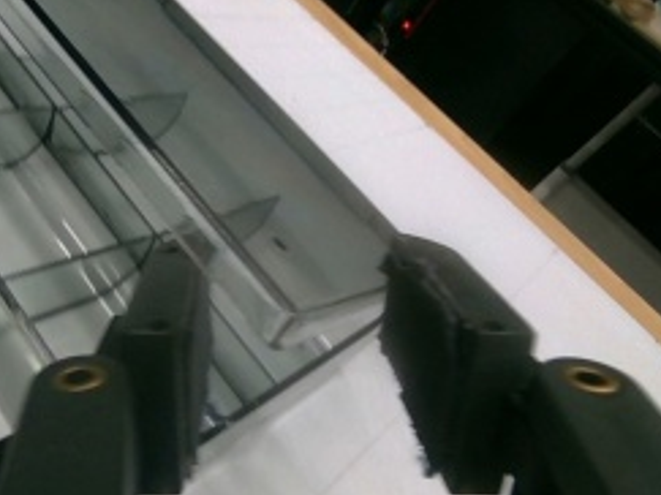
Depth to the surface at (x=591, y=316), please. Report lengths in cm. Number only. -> 36.3
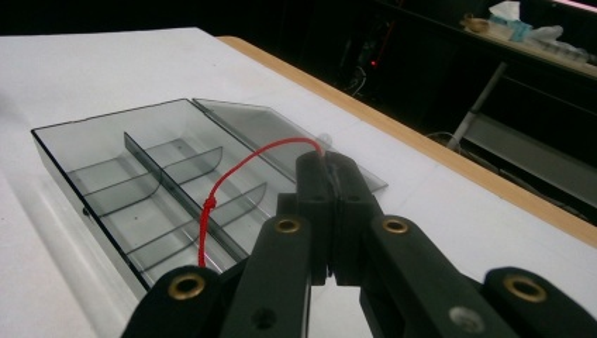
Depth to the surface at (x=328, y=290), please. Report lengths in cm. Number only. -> 21.4
